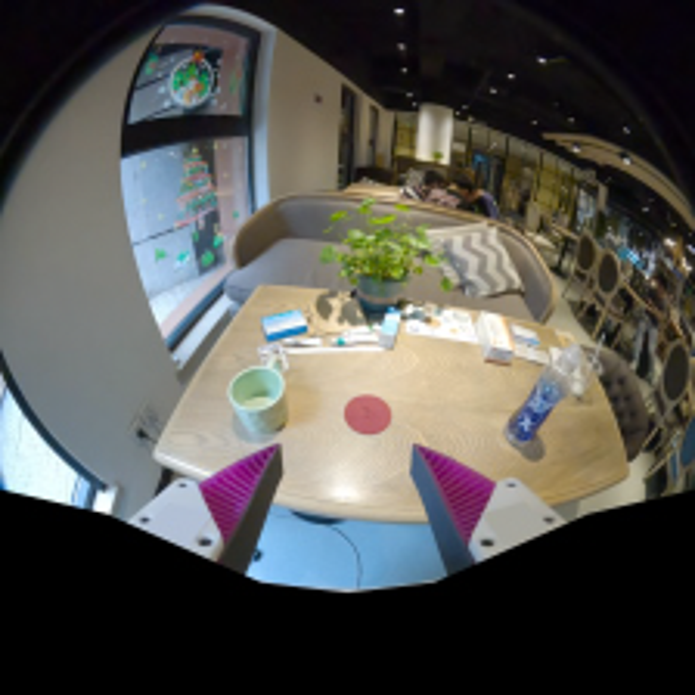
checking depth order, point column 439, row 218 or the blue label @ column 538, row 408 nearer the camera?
The blue label @ column 538, row 408.
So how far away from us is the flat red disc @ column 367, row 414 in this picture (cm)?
About 51.1 centimeters.
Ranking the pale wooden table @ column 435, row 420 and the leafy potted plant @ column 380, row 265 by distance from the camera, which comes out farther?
The leafy potted plant.
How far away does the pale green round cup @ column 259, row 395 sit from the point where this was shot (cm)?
About 50.7 centimeters.
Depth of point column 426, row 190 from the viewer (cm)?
About 201.3 centimeters.
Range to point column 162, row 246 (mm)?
About 1004 millimeters.
